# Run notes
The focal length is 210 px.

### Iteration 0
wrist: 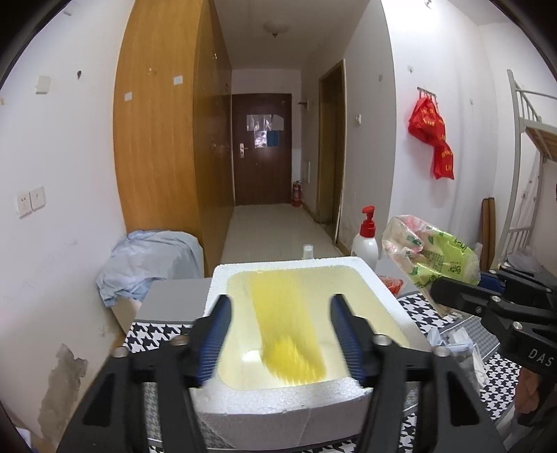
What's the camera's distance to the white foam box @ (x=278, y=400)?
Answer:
~0.1 m.

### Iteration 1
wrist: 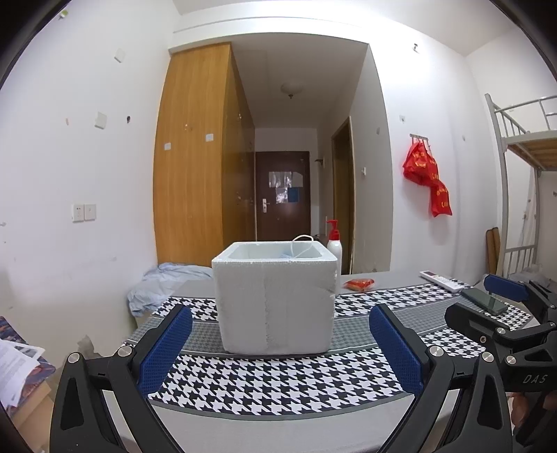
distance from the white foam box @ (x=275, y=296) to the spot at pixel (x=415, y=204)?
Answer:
~1.6 m.
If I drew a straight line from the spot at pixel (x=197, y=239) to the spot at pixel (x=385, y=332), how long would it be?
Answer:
~1.6 m.
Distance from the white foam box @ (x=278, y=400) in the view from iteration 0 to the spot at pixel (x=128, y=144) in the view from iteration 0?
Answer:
~1.5 m.
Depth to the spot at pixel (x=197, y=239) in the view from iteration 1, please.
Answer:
~1.5 m.
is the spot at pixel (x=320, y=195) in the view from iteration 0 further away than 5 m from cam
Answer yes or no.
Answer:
No.
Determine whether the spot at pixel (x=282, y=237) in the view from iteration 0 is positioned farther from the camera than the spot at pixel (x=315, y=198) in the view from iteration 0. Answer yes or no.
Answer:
No.
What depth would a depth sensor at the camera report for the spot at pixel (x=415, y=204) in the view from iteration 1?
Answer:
~1.4 m.
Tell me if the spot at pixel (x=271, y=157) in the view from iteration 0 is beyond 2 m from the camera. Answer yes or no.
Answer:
Yes.
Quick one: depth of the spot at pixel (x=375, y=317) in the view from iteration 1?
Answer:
~0.1 m.
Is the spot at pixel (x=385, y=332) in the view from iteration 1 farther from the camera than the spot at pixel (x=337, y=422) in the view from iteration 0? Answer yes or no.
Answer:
No.
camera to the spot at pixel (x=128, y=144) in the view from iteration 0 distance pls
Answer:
~1.0 m.
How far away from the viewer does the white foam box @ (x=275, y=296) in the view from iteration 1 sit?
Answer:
~0.3 m.
